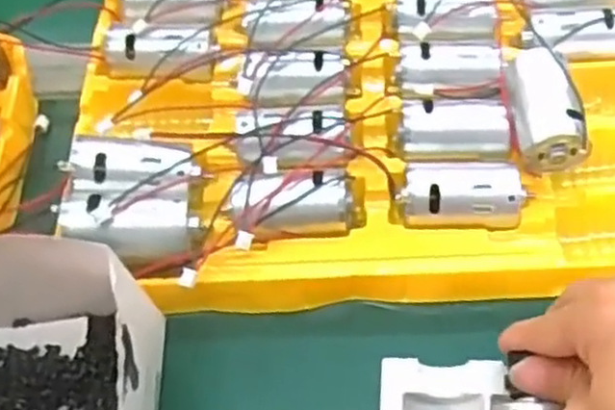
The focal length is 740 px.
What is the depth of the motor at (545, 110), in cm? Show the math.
Edges: (532, 48), (559, 170)
True span ≈ 6.5 cm
Span in the image = √((559 − 532)² + (170 − 48)²) = 125 px
Distance = focal length × true span ÷ span in the image = 740 × 6.5 ÷ 125 = 38.5 cm
